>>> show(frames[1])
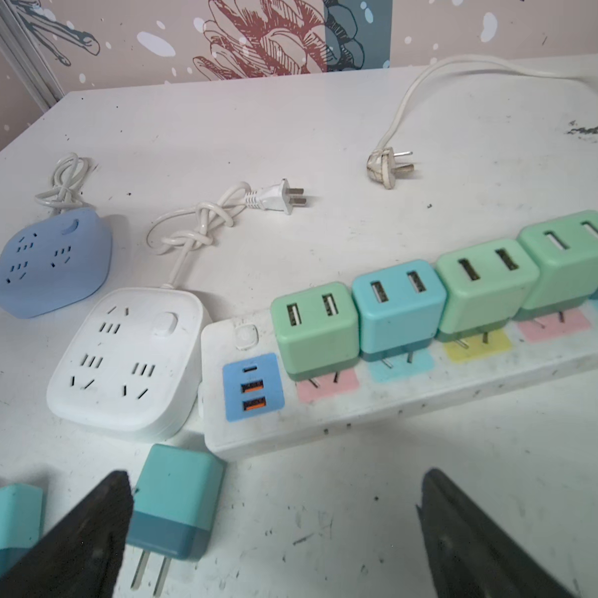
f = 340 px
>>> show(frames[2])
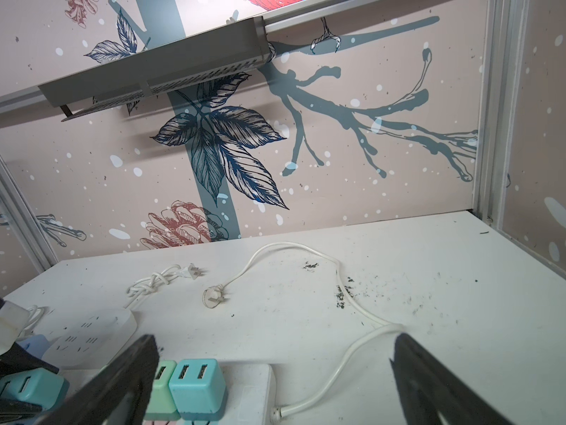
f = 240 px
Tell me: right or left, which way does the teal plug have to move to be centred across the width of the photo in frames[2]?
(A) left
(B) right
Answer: (B)
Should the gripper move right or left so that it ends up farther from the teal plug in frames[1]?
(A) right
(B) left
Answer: (A)
